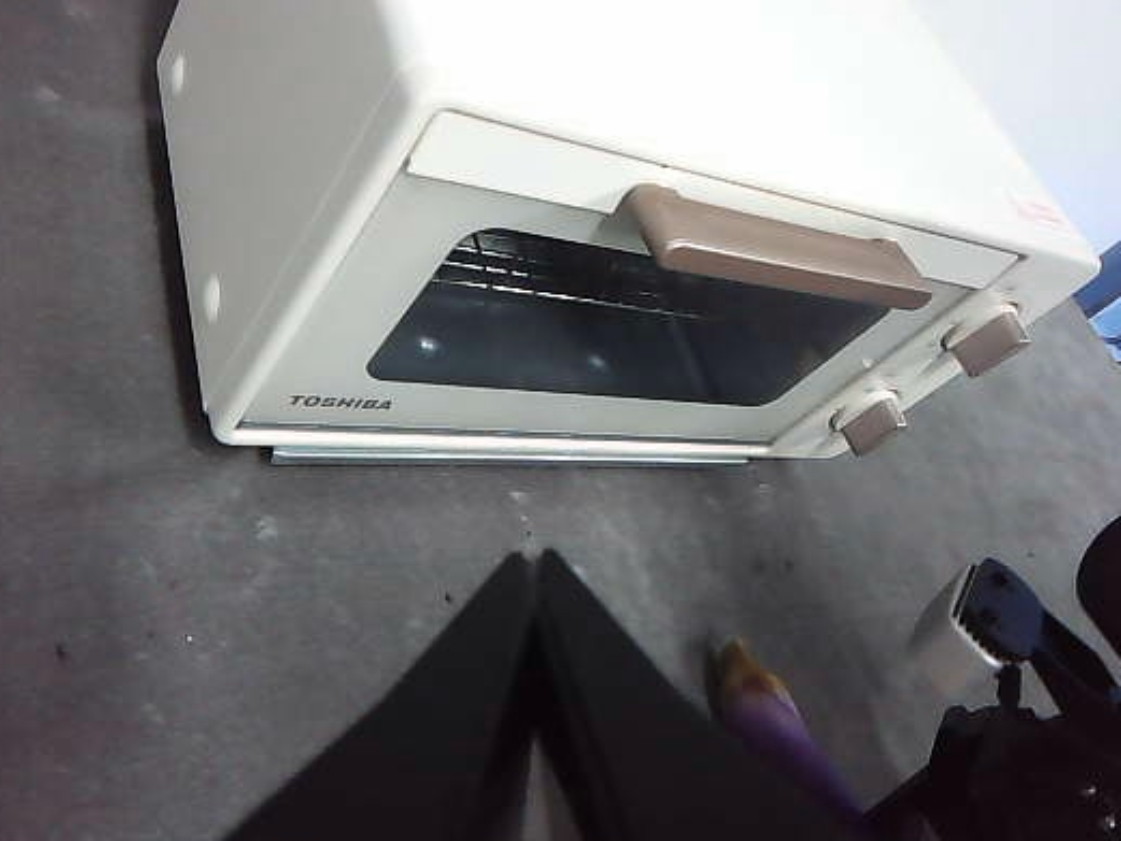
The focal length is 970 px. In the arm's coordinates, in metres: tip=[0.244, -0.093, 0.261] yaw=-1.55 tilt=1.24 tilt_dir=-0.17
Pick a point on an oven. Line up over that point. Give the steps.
Oven: pixel (541, 84)
Where the gripper would land: below the picture
Offset right in the picture ~ 0.013 m
Offset up in the picture ~ 0.177 m
Picture right, in the arm's axes = (cos(yaw), sin(yaw)) = (cos(-1.55), sin(-1.55)) = (0.021, -1.000)
Picture up, in the arm's axes = (-sin(yaw), cos(yaw)) = (1.000, 0.021)
Move = offset right * picture right + offset up * picture up = 0.013 * (0.021, -1.000) + 0.177 * (1.000, 0.021) = (0.177, -0.009) m
New position = tip + move = (0.244, -0.093) + (0.177, -0.009) = (0.421, -0.102) m
Length of the move = sqrt(0.177**2 + (-0.009)**2) = 0.177 m
Already lined up (within 0.02 m)? 0.177 >= 0.02, so no
